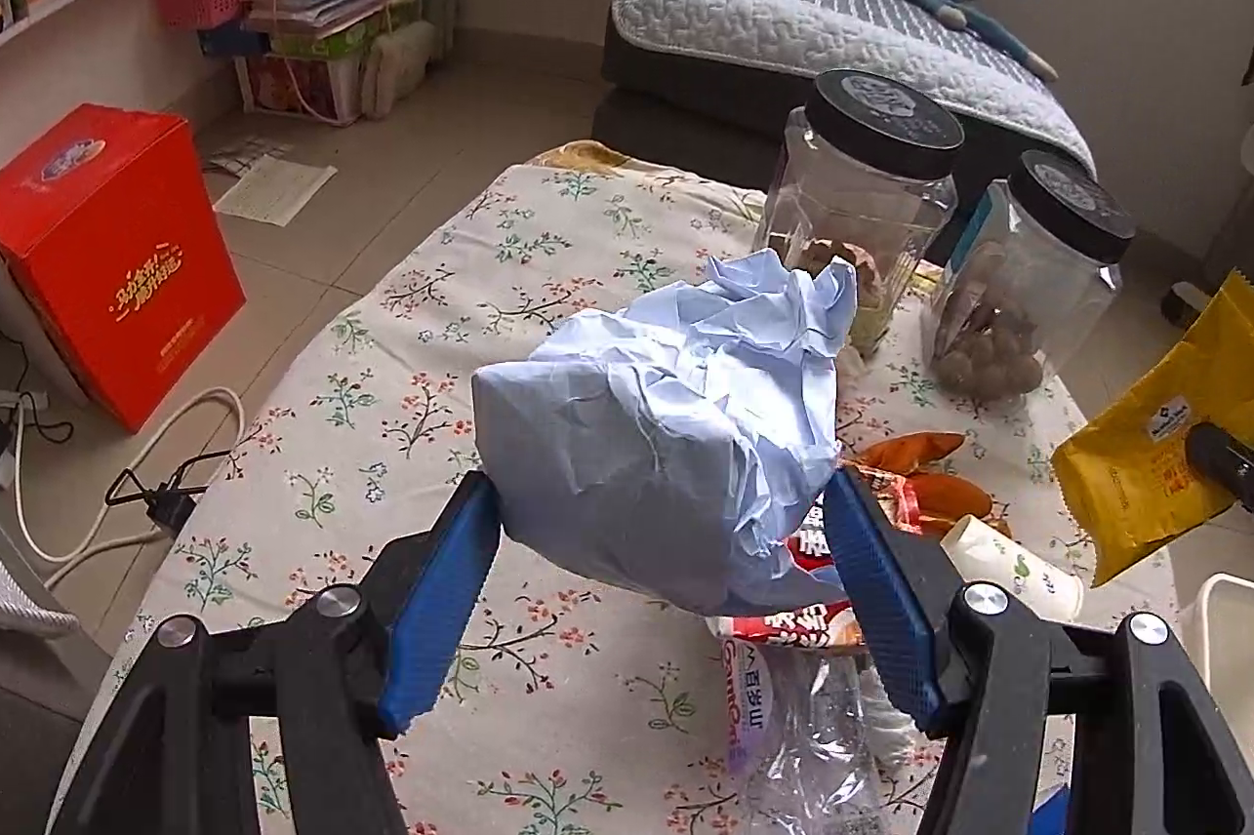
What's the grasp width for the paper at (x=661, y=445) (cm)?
6.8 cm.
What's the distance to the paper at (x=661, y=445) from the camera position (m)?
0.096 m.
